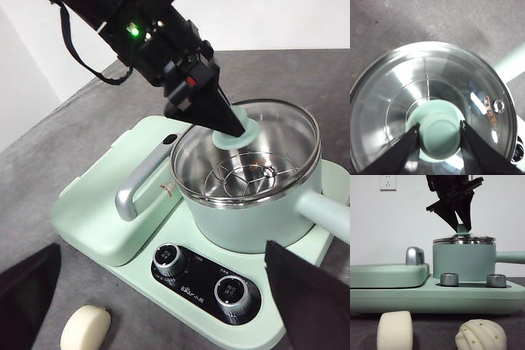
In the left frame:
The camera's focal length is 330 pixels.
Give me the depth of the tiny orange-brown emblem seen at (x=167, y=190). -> approximately 43.4 cm
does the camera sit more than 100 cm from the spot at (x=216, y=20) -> no
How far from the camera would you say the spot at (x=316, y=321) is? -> approximately 9.0 cm
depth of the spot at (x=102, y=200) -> approximately 45.2 cm
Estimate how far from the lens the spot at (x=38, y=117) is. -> approximately 160.4 cm
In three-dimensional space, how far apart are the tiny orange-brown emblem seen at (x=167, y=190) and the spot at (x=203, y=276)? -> approximately 12.4 cm
